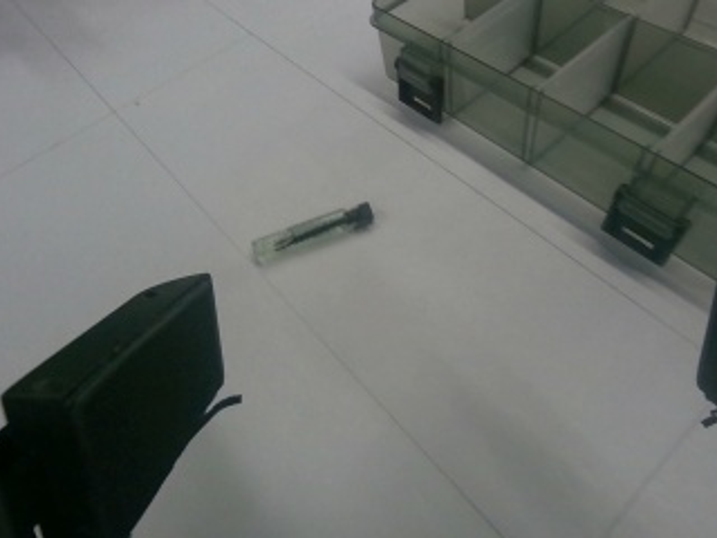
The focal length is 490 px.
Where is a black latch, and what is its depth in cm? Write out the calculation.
Position in the image: (644, 229)
Opposite edges: (612, 208), (674, 243)
Apparent size = √((674 − 612)² + (243 − 208)²) = 71 px
Physical size ≈ 2.4 cm
Distance = focal length × physical size / apparent size = 490 × 2.4 / 71 = 16.6 cm
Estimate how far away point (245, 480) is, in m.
0.16
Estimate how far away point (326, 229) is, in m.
0.21
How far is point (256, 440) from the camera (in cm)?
16.9
